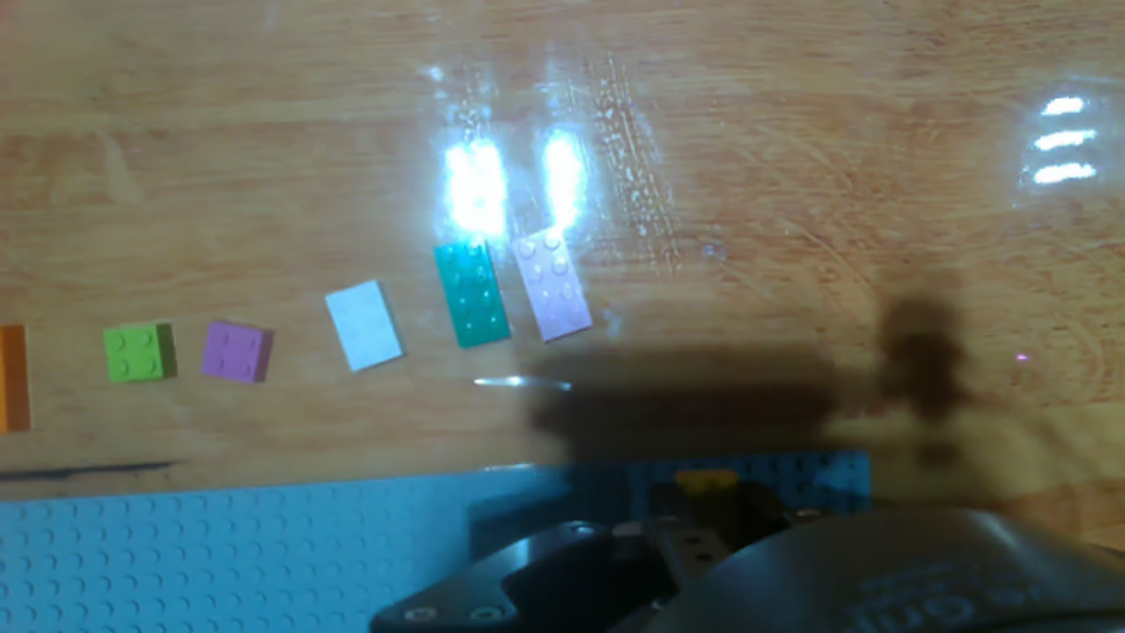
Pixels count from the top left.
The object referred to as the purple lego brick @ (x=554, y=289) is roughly 3 centimetres long.
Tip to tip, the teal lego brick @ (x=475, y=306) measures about 3 centimetres.
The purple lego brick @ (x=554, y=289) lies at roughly 24 centimetres from the camera.
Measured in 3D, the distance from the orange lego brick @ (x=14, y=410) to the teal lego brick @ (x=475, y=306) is 15 centimetres.
